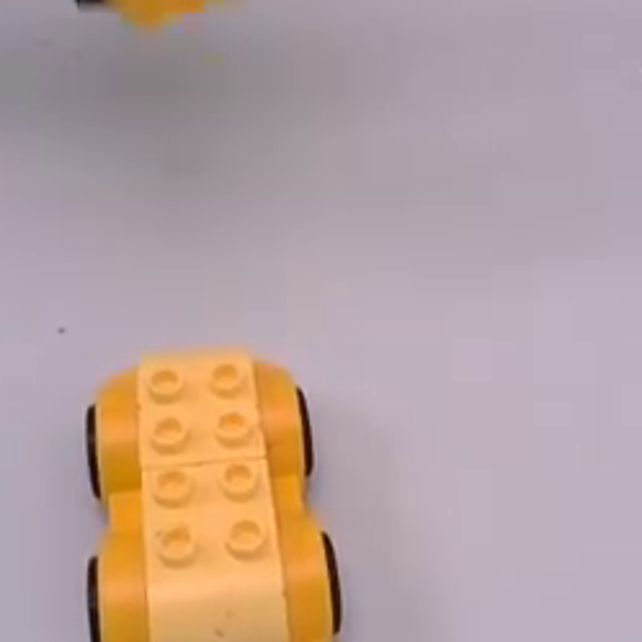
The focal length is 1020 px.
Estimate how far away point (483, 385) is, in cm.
32.4
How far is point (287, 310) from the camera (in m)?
0.341
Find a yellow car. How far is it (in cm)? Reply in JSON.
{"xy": [210, 573], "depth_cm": 23.3}
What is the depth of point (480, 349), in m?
0.335
